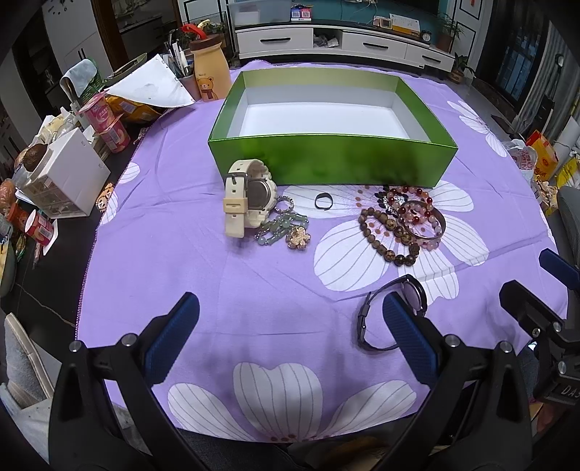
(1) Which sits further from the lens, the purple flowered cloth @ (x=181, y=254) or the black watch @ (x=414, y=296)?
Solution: It would be the purple flowered cloth.
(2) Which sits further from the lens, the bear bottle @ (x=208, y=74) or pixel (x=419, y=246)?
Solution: It would be the bear bottle @ (x=208, y=74).
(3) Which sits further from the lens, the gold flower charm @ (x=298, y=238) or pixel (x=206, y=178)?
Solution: It would be pixel (x=206, y=178).
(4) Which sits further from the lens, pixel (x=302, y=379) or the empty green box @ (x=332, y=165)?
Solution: It would be the empty green box @ (x=332, y=165).
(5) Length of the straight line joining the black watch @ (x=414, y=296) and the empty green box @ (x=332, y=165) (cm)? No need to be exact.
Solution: Approximately 16 cm.
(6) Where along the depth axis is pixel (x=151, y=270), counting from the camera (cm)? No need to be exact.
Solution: 21 cm, roughly.
